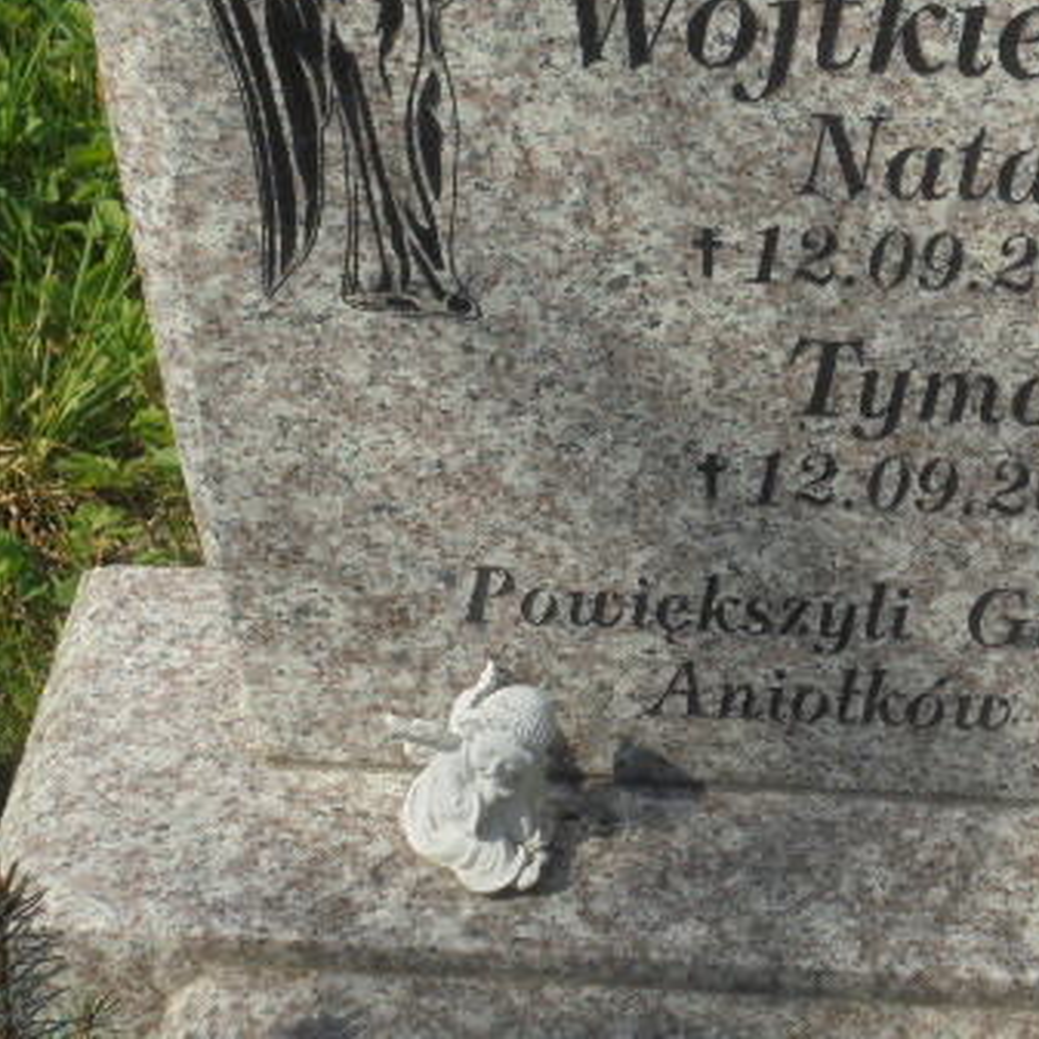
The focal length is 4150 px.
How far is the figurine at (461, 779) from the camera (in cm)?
145.6
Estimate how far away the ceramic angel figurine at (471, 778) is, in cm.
145.6
